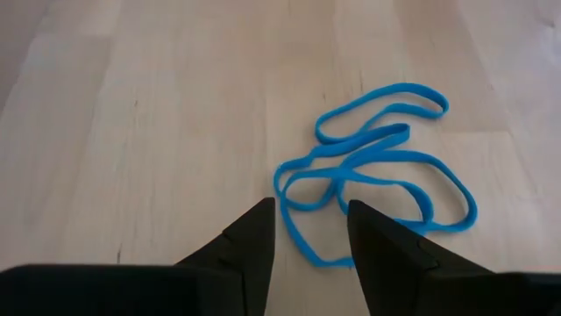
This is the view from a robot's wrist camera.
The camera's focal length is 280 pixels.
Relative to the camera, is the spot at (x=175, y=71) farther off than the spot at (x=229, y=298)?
yes
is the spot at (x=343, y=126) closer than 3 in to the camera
no
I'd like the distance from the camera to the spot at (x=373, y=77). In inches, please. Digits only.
6.8
